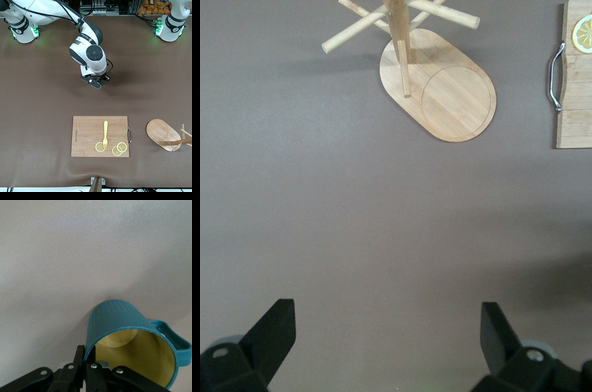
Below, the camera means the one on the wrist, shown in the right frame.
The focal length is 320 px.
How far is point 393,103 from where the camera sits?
0.56 m

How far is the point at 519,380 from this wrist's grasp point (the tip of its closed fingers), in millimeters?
86

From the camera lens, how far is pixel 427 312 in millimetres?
625

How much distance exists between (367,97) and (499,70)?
0.23 meters

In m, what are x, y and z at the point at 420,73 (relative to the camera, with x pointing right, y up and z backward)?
(0.041, 0.207, -0.537)

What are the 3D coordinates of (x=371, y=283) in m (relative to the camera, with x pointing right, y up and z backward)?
(-0.048, -0.172, -0.620)

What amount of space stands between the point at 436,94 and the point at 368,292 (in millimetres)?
392

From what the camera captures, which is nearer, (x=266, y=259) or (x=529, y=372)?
(x=529, y=372)

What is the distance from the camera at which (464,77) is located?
0.53m

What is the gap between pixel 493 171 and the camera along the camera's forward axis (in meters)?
0.57

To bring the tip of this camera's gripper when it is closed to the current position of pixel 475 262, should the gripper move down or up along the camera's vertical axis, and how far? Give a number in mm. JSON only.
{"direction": "down", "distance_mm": 64}

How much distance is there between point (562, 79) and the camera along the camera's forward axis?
1.726 ft

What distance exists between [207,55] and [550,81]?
0.60m

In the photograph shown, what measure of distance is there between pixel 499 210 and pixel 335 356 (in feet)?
1.47

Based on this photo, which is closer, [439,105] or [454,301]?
[439,105]

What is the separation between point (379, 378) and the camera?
0.66 metres

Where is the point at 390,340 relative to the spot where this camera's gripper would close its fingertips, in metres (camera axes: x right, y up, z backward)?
(-0.007, -0.229, -0.476)

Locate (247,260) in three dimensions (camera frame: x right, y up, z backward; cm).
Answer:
(-29.0, -12.5, -62.5)

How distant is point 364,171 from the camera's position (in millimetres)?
582

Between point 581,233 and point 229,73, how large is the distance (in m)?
0.70

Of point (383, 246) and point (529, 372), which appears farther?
point (383, 246)

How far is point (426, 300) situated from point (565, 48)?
20.17 inches

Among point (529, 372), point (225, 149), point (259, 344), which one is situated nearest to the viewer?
point (529, 372)

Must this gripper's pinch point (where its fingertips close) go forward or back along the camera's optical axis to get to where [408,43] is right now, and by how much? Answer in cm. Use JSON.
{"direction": "forward", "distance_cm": 28.0}

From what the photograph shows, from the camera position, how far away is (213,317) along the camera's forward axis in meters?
0.65

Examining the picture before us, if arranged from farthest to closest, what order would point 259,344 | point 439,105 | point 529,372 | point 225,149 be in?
1. point 225,149
2. point 439,105
3. point 259,344
4. point 529,372

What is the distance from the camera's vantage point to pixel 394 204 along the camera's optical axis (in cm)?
59.0
